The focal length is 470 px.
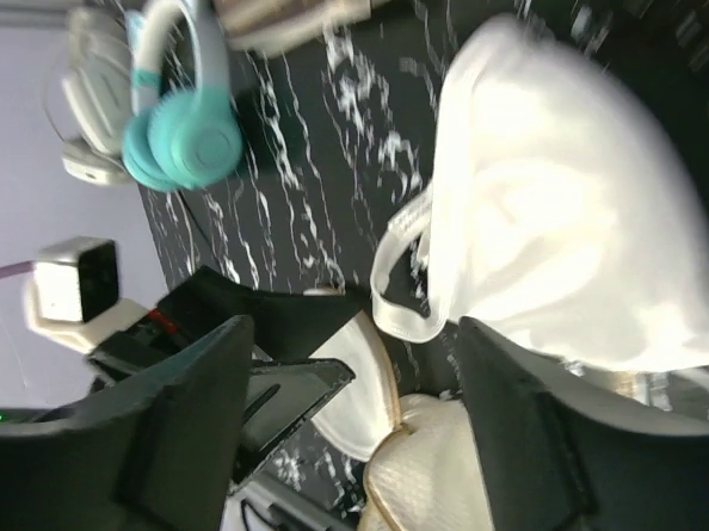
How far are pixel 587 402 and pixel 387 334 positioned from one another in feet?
1.001

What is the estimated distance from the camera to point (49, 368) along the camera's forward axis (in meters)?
0.665

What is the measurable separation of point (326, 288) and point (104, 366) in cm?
22.0

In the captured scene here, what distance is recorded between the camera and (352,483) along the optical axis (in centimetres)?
49.1

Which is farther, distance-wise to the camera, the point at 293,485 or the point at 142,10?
the point at 293,485

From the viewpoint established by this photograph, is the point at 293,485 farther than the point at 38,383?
No

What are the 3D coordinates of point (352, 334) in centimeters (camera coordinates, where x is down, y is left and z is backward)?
(5.5, 0.1, -37.6)

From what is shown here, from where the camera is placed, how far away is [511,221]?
22.0 centimetres

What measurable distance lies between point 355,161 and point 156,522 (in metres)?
0.302

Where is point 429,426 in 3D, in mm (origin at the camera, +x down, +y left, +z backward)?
(106, -49, -307)

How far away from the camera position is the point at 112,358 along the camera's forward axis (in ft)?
0.742

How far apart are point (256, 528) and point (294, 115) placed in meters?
0.628

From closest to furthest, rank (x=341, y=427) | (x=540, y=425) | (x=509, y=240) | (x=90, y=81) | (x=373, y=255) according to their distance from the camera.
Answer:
(x=540, y=425) < (x=509, y=240) < (x=373, y=255) < (x=341, y=427) < (x=90, y=81)

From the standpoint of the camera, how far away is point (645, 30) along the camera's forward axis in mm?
199

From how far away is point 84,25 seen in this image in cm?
55.9

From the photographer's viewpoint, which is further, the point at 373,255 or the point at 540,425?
the point at 373,255

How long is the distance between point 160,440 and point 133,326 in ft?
0.713

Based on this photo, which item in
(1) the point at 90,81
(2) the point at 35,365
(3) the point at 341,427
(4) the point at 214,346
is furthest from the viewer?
(2) the point at 35,365

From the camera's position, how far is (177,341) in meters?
0.282

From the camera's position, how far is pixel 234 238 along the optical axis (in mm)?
526

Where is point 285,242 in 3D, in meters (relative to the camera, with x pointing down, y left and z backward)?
(-0.022, 0.066, -0.452)

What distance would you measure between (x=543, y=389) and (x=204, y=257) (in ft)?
1.845

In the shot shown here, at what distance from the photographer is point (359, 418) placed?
16.74 inches
